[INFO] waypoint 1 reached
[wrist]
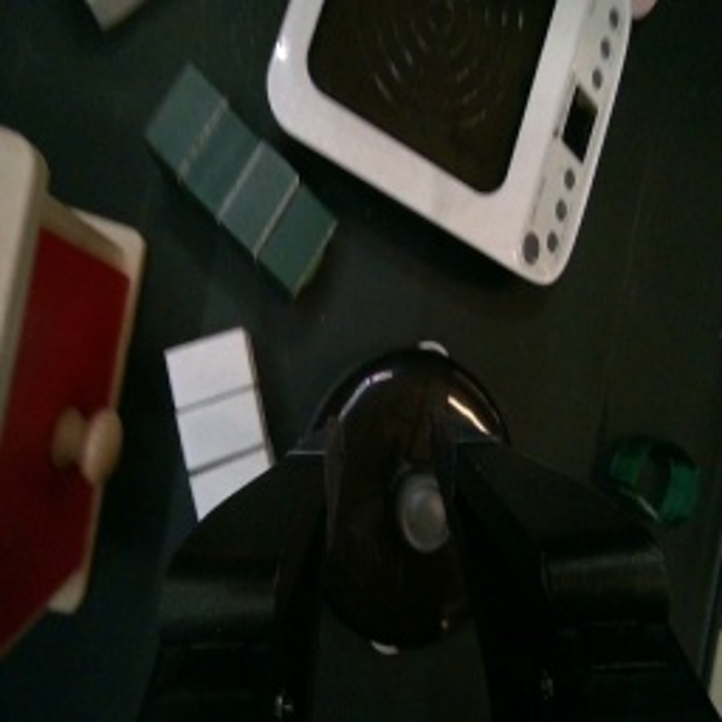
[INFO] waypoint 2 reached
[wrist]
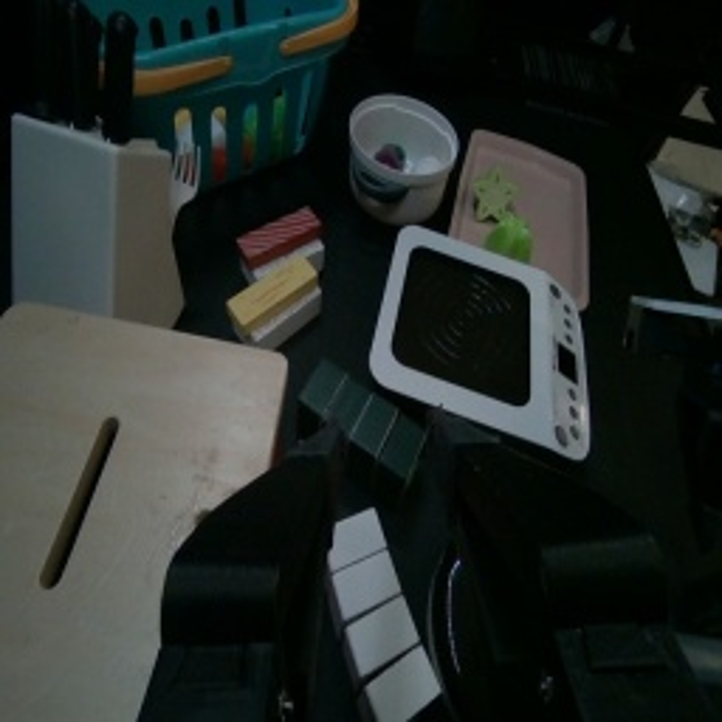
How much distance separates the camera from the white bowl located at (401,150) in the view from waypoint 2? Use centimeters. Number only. 52.1
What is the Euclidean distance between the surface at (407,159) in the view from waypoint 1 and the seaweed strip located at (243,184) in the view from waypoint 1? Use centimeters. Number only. 9.5
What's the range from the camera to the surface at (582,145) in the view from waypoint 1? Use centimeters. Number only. 29.0
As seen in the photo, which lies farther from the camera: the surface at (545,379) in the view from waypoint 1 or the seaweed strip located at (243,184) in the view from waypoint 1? surface at (545,379) in the view from waypoint 1
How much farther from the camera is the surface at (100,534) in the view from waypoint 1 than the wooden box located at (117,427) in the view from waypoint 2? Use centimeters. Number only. 3.5
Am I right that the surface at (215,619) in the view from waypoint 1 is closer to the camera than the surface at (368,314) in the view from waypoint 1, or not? Yes
